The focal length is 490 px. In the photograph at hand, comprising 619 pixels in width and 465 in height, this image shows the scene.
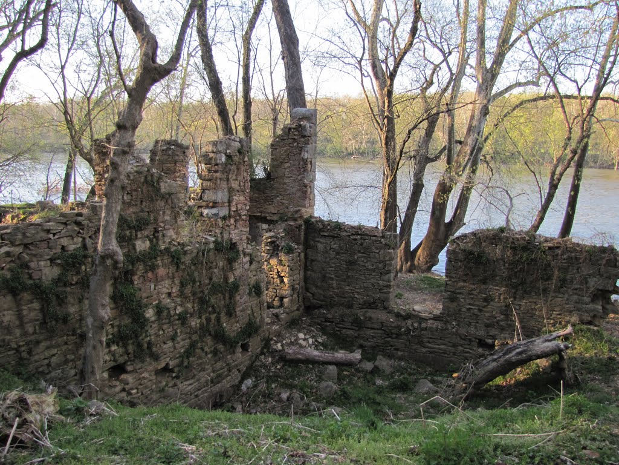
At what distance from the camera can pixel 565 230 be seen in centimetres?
1445

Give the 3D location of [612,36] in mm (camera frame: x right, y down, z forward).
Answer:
(8113, -5250, 12984)

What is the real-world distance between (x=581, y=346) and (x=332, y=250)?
5.10m

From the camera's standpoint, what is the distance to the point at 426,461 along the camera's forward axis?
4.43 metres

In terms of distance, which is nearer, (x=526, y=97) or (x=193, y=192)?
(x=193, y=192)

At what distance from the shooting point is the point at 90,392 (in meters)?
6.04

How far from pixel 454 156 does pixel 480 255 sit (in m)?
8.01

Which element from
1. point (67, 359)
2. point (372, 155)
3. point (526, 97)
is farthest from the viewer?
point (372, 155)

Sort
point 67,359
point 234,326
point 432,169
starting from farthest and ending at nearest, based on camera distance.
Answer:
point 432,169 > point 234,326 > point 67,359

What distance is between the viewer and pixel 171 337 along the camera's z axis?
7.48 m

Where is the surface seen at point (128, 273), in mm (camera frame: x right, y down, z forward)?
(-2529, 570, 6777)

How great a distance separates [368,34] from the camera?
14367 millimetres

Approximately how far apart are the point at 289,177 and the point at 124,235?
20.5 feet

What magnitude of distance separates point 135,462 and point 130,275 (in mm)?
3037

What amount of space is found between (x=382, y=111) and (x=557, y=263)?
6.78 meters

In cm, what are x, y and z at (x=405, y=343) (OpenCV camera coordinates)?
(203, 233, 1021)

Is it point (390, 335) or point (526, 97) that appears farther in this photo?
point (526, 97)

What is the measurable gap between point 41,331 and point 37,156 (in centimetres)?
1650

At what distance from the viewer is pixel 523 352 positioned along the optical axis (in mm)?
7457

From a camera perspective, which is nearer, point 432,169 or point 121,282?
point 121,282

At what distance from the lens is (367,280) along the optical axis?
10.5 m

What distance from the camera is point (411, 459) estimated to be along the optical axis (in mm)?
4535

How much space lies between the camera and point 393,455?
4613 millimetres
